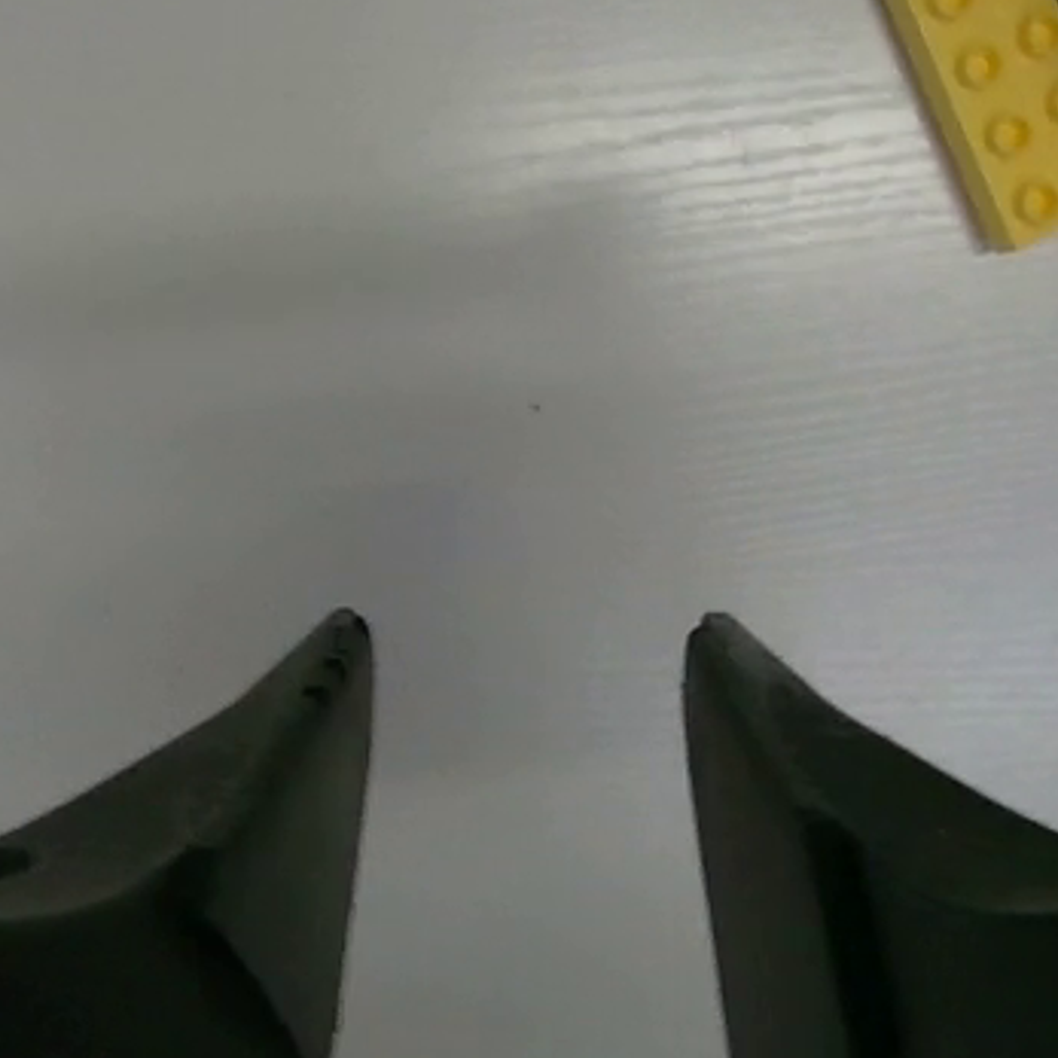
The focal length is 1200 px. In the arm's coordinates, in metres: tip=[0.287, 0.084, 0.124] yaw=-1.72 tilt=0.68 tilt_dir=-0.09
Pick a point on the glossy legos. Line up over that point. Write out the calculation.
Glossy legos: pixel (1010, 89)
Where the gripper would land: (558, 450)
Error right in the image: about 0.097 m
Error up in the image: about 0.080 m
Image right, in the arm's axes = (cos(yaw), sin(yaw)) = (cos(-1.72), sin(-1.72)) = (-0.149, -0.989)
Image up, in the arm's axes = (-sin(yaw), cos(yaw)) = (0.989, -0.149)
Move = error right * image right + error up * image up = 0.097 * (-0.149, -0.989) + 0.080 * (0.989, -0.149) = (0.065, -0.108) m
New position = tip + move = (0.287, 0.084) + (0.065, -0.108) = (0.352, -0.024) m
Length of the move = sqrt(0.065^2 + (-0.108)^2) = 0.126 m
Lined up before the move (within 0.02 m)? 0.126 >= 0.02, so no
